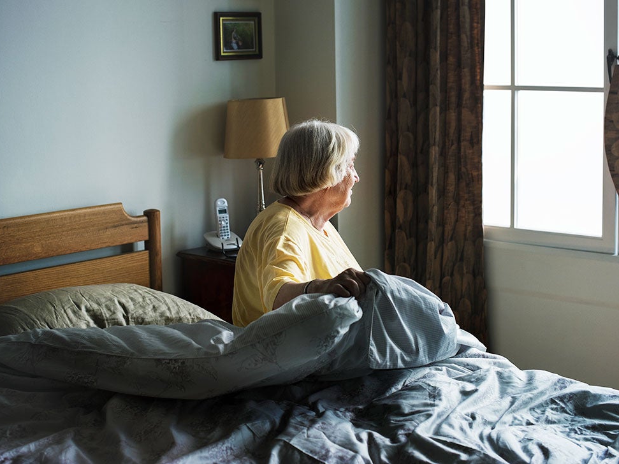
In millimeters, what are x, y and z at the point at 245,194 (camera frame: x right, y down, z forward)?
(-295, -175, 3766)

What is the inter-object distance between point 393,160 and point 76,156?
1.44m

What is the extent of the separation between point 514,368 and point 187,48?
203 centimetres

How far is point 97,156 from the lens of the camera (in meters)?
3.14

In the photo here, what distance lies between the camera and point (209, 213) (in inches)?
142

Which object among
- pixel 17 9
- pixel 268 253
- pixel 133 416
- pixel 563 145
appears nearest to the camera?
pixel 133 416

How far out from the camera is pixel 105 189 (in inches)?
125

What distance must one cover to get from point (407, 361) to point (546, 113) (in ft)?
6.13

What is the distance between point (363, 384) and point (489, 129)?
2.01 metres

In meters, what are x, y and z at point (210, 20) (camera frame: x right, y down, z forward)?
(-0.43, -0.91, 3.51)

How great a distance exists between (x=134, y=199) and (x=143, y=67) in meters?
0.54

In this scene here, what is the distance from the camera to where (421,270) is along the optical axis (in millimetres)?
3726

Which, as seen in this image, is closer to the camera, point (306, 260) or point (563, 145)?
point (306, 260)

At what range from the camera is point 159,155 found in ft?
11.0

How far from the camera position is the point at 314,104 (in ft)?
12.0

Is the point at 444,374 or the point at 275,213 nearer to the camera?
the point at 444,374

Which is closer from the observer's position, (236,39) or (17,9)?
(17,9)

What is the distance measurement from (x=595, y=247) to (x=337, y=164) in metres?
1.39

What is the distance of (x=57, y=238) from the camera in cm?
295

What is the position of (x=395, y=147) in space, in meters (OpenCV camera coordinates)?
(0.39, -0.39, 3.74)

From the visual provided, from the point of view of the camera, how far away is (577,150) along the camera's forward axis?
11.0 feet

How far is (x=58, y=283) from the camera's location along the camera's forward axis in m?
2.95

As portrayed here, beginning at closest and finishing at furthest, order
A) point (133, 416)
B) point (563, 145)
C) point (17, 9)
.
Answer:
point (133, 416)
point (17, 9)
point (563, 145)
